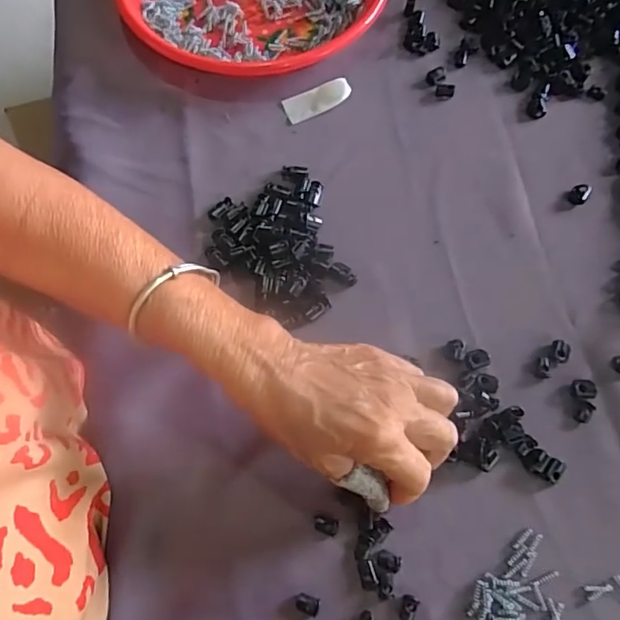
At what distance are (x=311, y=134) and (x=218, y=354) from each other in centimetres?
23.7

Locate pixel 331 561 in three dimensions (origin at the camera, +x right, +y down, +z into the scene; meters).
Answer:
(0.013, 0.152, 0.308)

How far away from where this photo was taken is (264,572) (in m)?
0.304

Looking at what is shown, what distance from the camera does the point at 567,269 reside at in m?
0.381

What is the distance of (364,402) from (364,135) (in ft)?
0.806

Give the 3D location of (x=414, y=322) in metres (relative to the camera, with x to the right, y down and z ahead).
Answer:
(0.075, 0.009, 0.368)

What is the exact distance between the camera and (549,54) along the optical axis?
44.3cm

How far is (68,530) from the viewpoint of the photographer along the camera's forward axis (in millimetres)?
271

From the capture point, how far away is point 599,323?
36.3 cm

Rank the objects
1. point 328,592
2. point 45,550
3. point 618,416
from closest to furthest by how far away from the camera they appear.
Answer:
1. point 45,550
2. point 328,592
3. point 618,416

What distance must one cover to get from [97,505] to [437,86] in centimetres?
41.1

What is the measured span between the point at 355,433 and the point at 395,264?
16.2cm

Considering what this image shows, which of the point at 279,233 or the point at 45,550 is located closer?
the point at 45,550

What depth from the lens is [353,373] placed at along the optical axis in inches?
11.00

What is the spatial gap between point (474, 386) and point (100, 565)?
25.6cm

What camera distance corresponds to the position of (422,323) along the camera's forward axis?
36.7 centimetres

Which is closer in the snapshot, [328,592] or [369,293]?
[328,592]

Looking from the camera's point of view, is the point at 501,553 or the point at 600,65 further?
the point at 600,65

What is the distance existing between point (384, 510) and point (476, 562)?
6.2 cm

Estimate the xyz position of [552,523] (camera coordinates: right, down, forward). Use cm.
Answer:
(15.0, 13.2, 31.7)

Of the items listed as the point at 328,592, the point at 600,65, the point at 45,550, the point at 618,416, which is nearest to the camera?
the point at 45,550

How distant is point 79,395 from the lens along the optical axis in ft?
1.086

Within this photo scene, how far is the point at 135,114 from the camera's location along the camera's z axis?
1.410 feet
